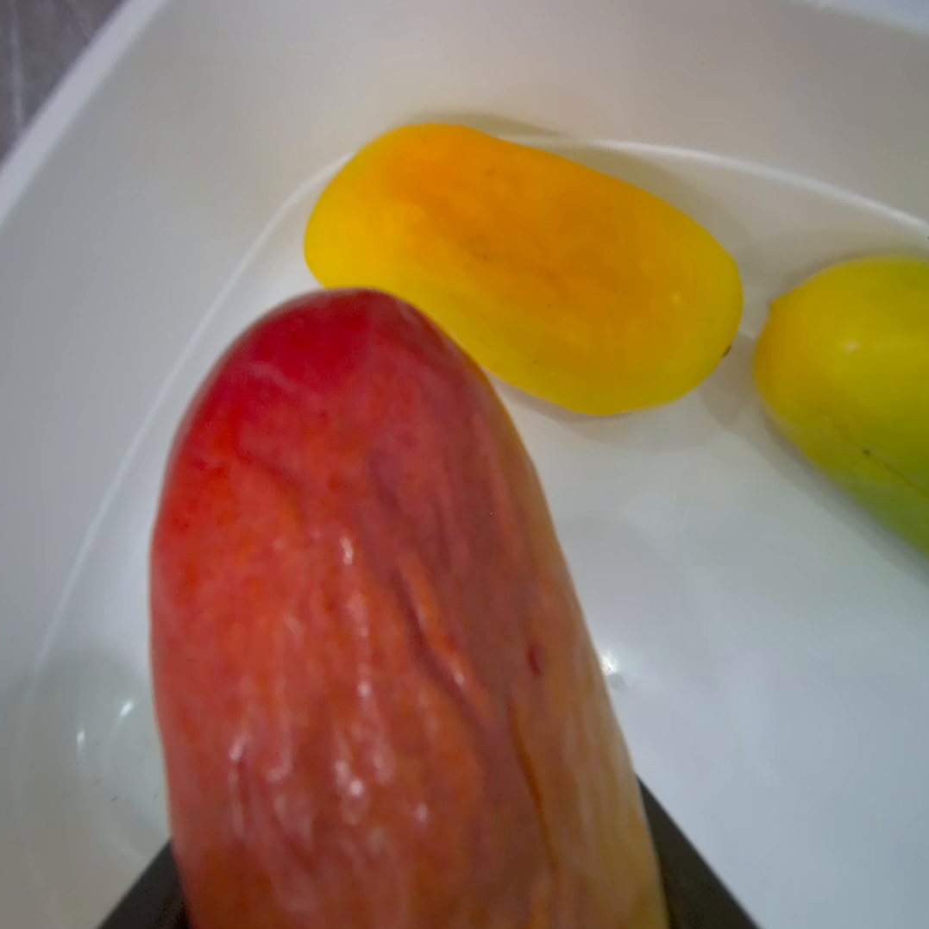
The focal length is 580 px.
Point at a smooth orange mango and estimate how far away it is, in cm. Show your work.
Pixel: (583, 291)
Edges: (346, 165), (718, 361)
Size in pixels = √((718 - 346)² + (361 - 165)²) = 420 px
Physical size ≈ 11.9 cm
Depth = focal length × physical size / size in pixels = 580 × 11.9 / 420 = 16.4 cm
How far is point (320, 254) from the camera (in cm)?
17.0
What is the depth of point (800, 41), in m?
0.123
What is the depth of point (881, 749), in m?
0.159
